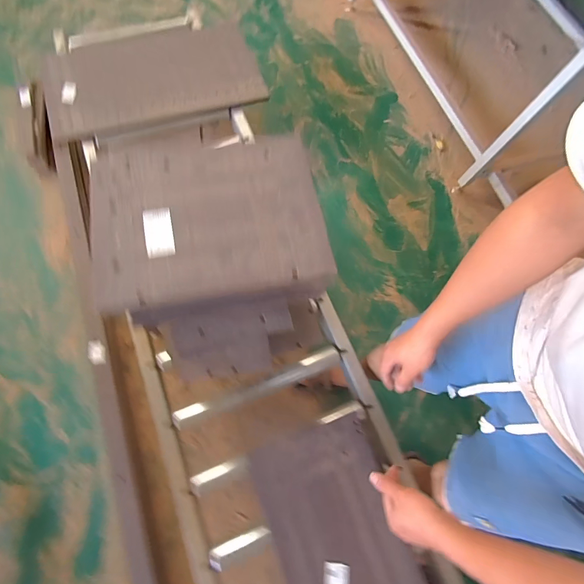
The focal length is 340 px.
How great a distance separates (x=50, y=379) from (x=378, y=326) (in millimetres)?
1214

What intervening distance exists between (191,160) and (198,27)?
1237 mm

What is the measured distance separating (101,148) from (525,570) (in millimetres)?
1428

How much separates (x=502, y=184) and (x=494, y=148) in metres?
0.35

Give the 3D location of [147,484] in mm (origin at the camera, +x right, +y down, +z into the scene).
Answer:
(-475, 627, 1100)

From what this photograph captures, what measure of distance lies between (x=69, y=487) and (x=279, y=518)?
72.2 centimetres

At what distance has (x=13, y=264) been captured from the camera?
1283mm

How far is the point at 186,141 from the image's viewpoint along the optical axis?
1.24 meters

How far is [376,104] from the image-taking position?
170.2cm

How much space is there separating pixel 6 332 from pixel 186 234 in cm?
114.9

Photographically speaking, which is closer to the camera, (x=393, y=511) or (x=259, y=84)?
(x=393, y=511)

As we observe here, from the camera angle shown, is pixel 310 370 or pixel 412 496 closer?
pixel 412 496

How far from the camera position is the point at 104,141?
1122 millimetres

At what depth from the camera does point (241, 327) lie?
0.73 m

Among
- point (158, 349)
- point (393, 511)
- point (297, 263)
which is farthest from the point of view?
point (158, 349)

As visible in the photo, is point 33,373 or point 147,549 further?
point 33,373

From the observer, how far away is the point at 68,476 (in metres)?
1.07

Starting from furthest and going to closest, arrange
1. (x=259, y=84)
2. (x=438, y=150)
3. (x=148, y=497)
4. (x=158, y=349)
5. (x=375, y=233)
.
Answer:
(x=438, y=150)
(x=375, y=233)
(x=259, y=84)
(x=148, y=497)
(x=158, y=349)

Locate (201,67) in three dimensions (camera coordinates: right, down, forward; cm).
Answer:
(-33.2, -82.1, 118.6)

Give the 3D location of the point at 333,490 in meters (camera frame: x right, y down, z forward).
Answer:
(0.095, 0.477, 0.849)

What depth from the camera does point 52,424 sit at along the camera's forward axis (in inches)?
43.36

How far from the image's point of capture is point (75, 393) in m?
1.10

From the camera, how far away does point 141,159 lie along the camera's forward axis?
0.52 metres
